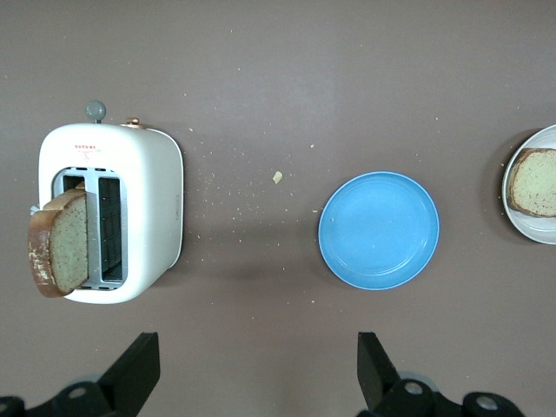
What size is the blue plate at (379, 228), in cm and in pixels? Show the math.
Physical size ≈ 19.7 cm
Edges: (319, 231), (439, 231)
Size in pixels = 439 − 319 = 120 px
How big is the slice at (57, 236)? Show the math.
Physical size ≈ 10.6 cm
Edges: (56, 197), (59, 296)
Size in pixels = √((59 − 56)² + (296 − 197)²) = 99 px
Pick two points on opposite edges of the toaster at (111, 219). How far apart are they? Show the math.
Physical size ≈ 21.5 cm
Edges: (109, 125), (114, 302)
Size in pixels = √((114 − 109)² + (302 − 125)²) = 177 px
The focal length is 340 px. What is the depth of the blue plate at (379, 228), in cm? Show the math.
Depth = focal length × physical size ÷ size in pixels = 340 × 19.7 ÷ 120 = 55.8 cm
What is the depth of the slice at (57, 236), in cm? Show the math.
Depth = focal length × physical size ÷ size in pixels = 340 × 10.6 ÷ 99 = 36.4 cm
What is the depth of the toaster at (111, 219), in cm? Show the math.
Depth = focal length × physical size ÷ size in pixels = 340 × 21.5 ÷ 177 = 41.3 cm
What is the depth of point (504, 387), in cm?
62.5
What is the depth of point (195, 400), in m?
0.624
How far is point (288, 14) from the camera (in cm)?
51.2
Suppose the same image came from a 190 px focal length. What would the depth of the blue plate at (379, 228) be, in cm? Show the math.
Depth = focal length × physical size ÷ size in pixels = 190 × 19.7 ÷ 120 = 31.2 cm
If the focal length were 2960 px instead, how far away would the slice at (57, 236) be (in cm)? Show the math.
Depth = focal length × physical size ÷ size in pixels = 2960 × 10.6 ÷ 99 = 316.9 cm
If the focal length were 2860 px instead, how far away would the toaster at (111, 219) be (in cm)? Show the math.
Depth = focal length × physical size ÷ size in pixels = 2860 × 21.5 ÷ 177 = 347.4 cm
